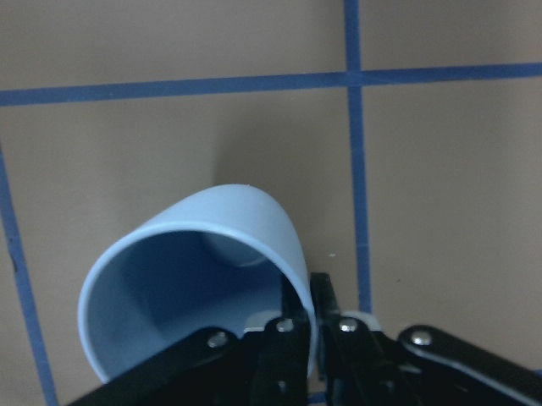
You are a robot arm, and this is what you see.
In this image, the depth of pixel (357, 99) is roughly 26.1cm.
From where the picture was taken, pixel (132, 171) is about 26.2cm away.
Looking through the camera, pixel (433, 197) is about 27.7cm away.
The z-distance from the camera to pixel (18, 193) is 26.0cm.
The Euclidean distance from pixel (357, 99) to pixel (433, 197) measures 8.7cm.
